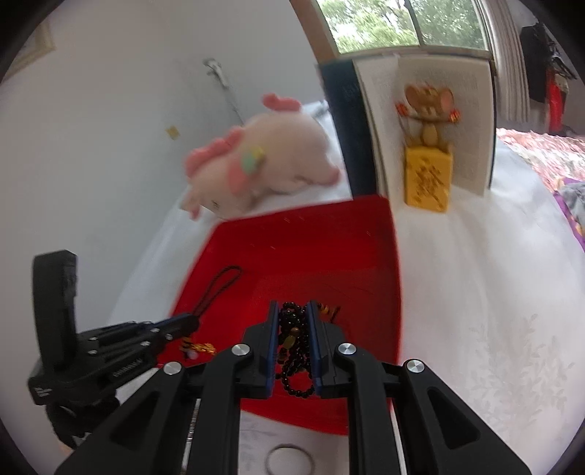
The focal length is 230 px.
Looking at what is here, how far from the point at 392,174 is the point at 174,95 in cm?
167.7

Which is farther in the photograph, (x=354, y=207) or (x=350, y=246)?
(x=350, y=246)

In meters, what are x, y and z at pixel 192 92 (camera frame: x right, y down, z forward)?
(-0.768, -1.215, 1.305)

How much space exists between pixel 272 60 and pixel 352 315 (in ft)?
5.629

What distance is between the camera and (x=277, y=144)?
0.337 meters

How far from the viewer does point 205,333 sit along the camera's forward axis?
0.933 ft

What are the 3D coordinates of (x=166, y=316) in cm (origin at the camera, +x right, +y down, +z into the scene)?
(-22.1, 11.9, 33.9)

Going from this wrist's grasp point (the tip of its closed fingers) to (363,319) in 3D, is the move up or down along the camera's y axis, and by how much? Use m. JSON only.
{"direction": "down", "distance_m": 0.037}

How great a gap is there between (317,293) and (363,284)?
55mm

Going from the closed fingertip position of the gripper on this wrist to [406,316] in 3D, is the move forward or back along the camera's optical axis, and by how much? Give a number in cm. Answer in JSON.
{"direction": "forward", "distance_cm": 7.2}

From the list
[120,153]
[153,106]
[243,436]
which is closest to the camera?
[243,436]

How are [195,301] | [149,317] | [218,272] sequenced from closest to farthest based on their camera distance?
[195,301] < [218,272] < [149,317]

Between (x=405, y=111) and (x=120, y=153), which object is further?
(x=120, y=153)

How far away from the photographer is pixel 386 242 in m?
0.260

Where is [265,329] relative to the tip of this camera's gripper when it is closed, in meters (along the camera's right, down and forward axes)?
(-0.012, -0.002, -0.037)

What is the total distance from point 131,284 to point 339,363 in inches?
23.57

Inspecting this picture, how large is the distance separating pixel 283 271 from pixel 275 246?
5.1 centimetres

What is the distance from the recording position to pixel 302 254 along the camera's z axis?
31.4 cm

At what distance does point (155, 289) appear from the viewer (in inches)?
16.02

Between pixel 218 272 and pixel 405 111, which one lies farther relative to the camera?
pixel 218 272

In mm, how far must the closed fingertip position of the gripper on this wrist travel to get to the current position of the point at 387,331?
125

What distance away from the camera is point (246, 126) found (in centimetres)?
35.8

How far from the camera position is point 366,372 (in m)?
0.065

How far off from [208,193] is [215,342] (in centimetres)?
25.2

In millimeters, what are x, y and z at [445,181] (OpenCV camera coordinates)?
(200, -88, 233)

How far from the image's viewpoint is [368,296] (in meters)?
0.235

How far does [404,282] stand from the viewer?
227 millimetres
